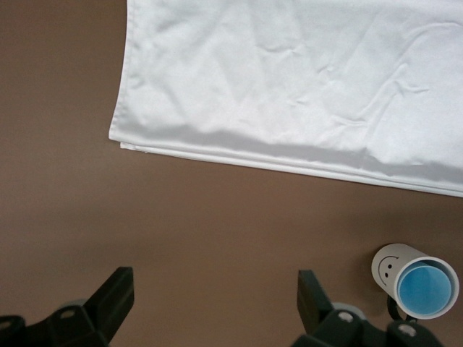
### How far is the mug seen at (391, 263) beyond where the jaws currently end, along the gripper axis?
Around 26.9 centimeters to go.

### In the wrist camera image, what side-to-side and up-down translation aligns the tool tip with the cup seen at (427, 290)?
Move the gripper 30.4 centimeters right and 13.4 centimeters down.

### how far sideways is the mug seen at (391, 263) from the tool tip
For the mug seen at (391, 263): 25.9 centimeters right.

### How far away does the cup seen at (427, 290) sit from the point where this was shot?
Its depth is about 42.2 centimeters.

